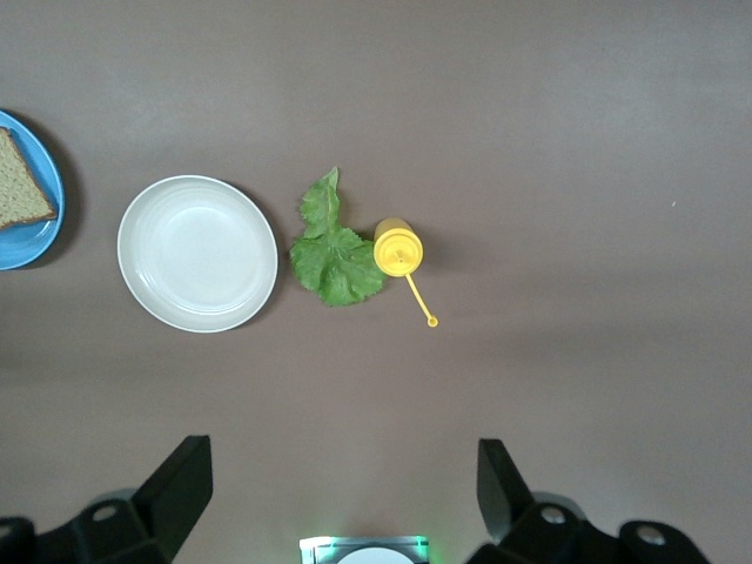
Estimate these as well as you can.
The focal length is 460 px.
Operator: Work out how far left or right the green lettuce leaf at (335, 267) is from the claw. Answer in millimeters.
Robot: It's 40 millimeters left.
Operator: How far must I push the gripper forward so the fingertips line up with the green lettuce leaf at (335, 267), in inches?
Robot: Approx. 16.3 inches.
